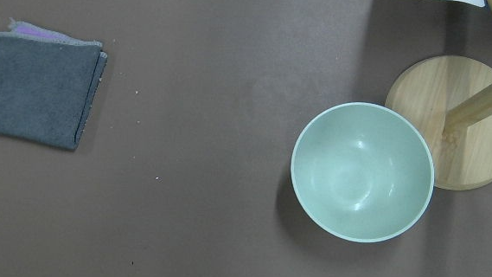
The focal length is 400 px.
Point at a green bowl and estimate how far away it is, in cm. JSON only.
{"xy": [362, 173], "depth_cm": 42.3}
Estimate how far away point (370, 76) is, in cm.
45.7
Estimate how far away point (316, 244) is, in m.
0.42
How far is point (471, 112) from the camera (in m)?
0.39
